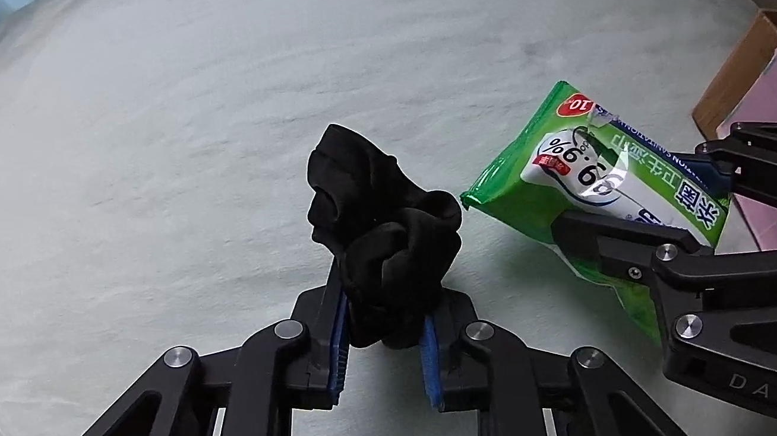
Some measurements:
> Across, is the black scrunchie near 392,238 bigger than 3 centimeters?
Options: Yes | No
Yes
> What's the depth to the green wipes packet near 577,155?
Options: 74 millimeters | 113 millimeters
113 millimeters
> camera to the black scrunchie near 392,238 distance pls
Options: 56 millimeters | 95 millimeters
95 millimeters
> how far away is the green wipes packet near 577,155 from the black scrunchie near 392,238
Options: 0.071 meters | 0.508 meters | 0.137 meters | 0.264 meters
0.071 meters
